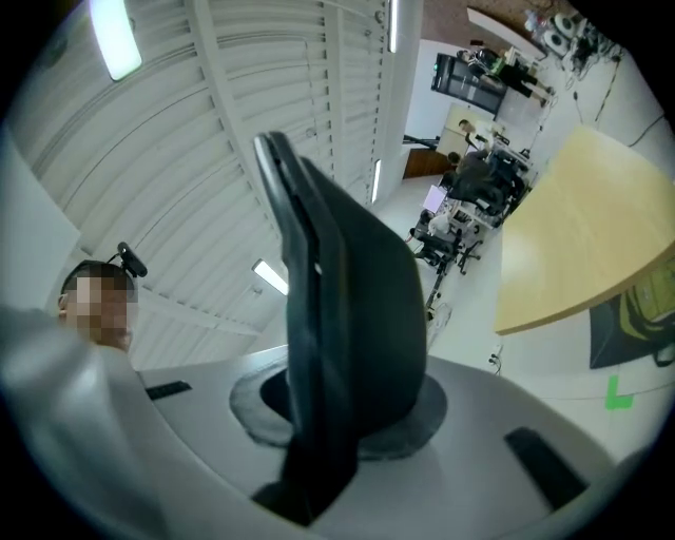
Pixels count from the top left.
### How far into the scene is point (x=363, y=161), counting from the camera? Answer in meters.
3.035 meters

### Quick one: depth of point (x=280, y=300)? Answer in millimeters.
3346 millimeters

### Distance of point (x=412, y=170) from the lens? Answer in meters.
4.838 meters

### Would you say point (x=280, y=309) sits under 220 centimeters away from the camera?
no

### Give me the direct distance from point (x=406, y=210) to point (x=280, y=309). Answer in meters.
4.177 meters

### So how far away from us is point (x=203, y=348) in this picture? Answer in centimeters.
194.6 centimeters

